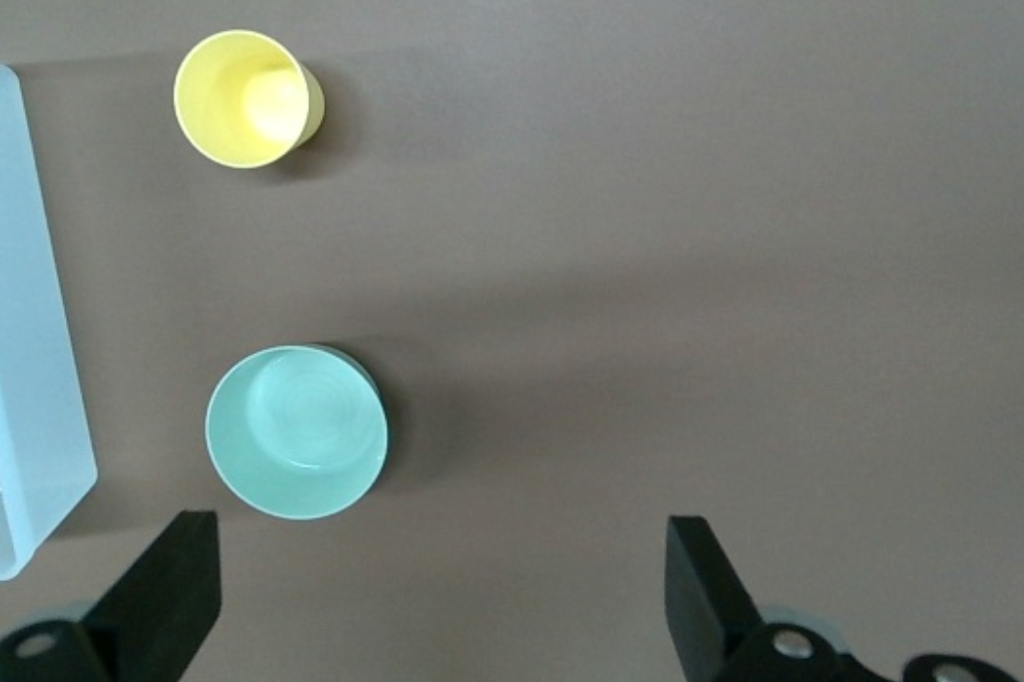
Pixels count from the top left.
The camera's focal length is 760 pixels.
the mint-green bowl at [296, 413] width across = 4.7 in
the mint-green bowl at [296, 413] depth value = 21.1 in
